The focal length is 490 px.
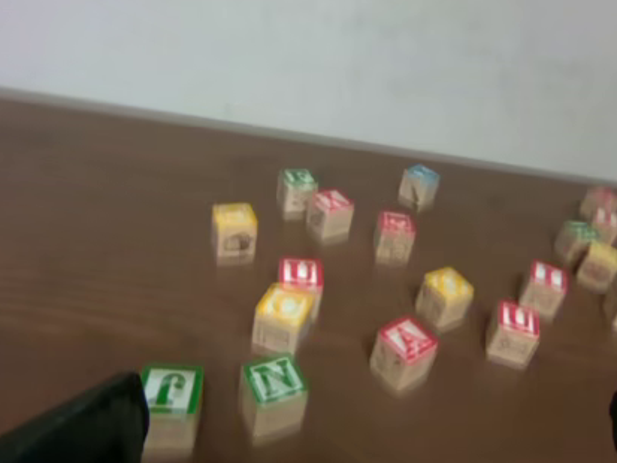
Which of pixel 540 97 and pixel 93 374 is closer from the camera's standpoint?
pixel 93 374

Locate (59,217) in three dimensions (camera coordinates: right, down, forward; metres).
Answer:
(-0.195, -0.011, 0.412)

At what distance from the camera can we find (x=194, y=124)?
592mm

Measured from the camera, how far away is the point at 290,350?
1.045 ft

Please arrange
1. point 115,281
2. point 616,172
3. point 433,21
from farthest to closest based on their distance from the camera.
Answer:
point 616,172 > point 433,21 > point 115,281

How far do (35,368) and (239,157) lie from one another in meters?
0.30

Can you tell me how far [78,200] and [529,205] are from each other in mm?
470

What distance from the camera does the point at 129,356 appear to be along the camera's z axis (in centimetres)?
30.9

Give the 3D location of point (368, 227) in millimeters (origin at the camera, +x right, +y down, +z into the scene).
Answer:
(58, -4, 463)

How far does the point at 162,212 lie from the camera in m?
0.43

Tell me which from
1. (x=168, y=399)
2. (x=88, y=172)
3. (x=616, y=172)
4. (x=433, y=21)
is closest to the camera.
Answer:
(x=168, y=399)

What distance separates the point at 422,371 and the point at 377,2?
0.42m

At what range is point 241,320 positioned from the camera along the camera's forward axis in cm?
34.4

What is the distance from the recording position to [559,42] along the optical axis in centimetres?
55.5

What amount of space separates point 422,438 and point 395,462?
0.02 metres

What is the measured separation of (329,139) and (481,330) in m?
0.34

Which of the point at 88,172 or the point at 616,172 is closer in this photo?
the point at 88,172

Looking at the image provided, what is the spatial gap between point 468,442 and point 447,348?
0.247 ft

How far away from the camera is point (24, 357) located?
30.0 centimetres

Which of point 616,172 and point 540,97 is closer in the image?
point 540,97

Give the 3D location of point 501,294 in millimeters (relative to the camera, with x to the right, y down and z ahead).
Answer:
(167, 55, 404)

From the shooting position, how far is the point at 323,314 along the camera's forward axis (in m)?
0.36

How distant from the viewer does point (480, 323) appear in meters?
0.37
